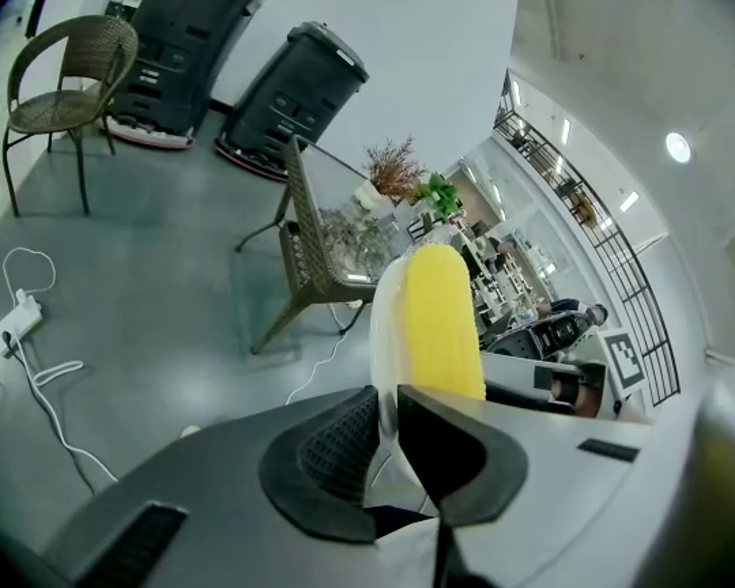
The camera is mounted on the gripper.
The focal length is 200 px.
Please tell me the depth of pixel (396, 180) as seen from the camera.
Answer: Roughly 62.7cm from the viewpoint.
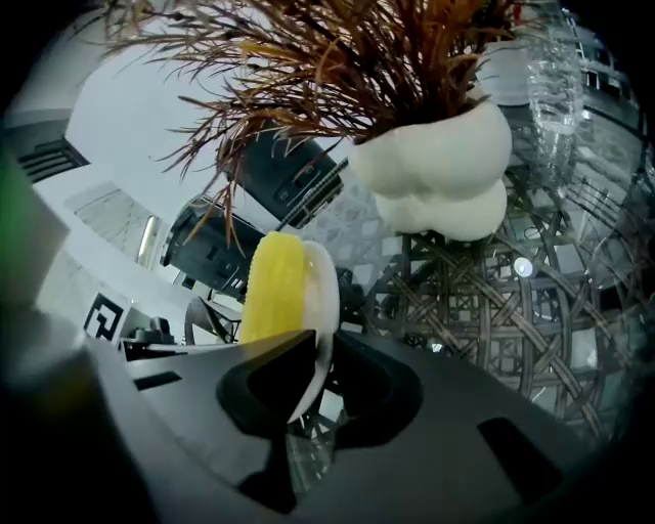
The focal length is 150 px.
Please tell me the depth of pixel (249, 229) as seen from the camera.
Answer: Roughly 120.7cm from the viewpoint.
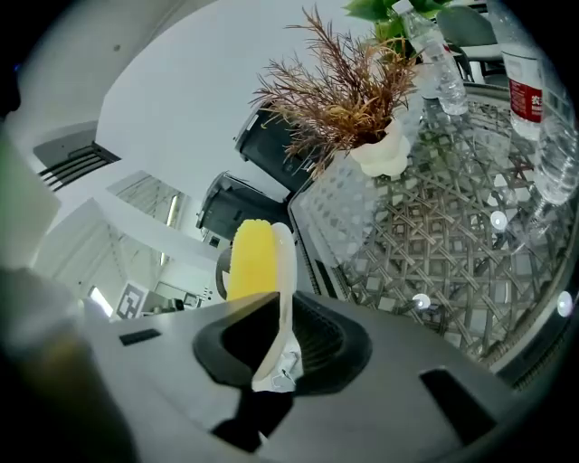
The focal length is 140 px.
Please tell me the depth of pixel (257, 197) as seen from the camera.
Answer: Roughly 140.1cm from the viewpoint.
